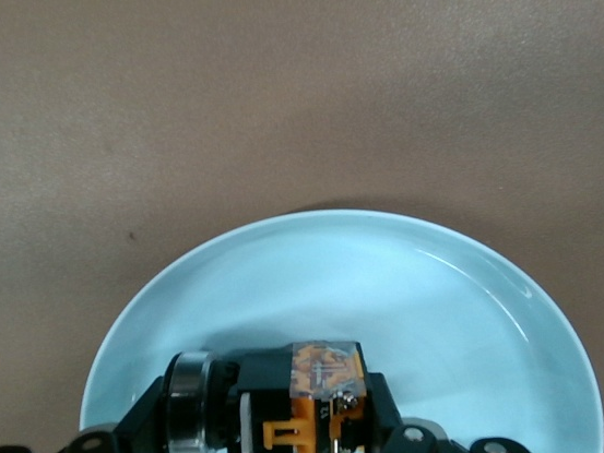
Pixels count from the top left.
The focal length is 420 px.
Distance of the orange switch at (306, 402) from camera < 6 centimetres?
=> No
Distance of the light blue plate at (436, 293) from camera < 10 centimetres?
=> No
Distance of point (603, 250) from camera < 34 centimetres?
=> Yes
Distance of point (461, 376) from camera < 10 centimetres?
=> No
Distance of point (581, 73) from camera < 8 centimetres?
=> No
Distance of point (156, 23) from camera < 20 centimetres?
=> Yes
